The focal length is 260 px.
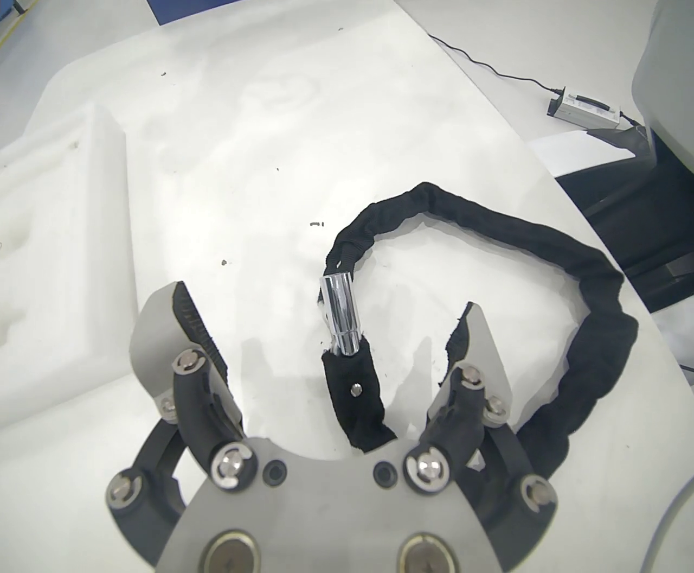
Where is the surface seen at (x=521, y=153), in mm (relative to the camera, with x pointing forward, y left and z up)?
(222, -170, 123)

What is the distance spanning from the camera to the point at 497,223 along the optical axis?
0.580 ft

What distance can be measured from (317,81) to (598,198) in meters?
0.661

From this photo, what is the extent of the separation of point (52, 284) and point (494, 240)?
0.337 meters

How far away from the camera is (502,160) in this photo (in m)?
0.221

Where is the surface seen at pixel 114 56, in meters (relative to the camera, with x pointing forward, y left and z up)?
(0.394, 0.370, 0.400)

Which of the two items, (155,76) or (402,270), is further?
(155,76)

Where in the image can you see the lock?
(339, 315)

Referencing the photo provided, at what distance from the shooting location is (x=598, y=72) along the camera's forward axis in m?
1.167

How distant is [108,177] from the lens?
24.7cm

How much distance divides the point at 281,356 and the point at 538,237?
0.626 ft

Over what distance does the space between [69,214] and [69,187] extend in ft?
0.121

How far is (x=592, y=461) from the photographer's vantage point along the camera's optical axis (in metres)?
0.132

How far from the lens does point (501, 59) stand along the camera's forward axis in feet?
4.019

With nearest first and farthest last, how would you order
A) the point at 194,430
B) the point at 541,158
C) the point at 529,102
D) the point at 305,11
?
1. the point at 194,430
2. the point at 305,11
3. the point at 541,158
4. the point at 529,102

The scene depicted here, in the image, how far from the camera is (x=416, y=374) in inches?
6.37

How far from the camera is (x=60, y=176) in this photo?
236 mm

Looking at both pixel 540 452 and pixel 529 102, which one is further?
pixel 529 102
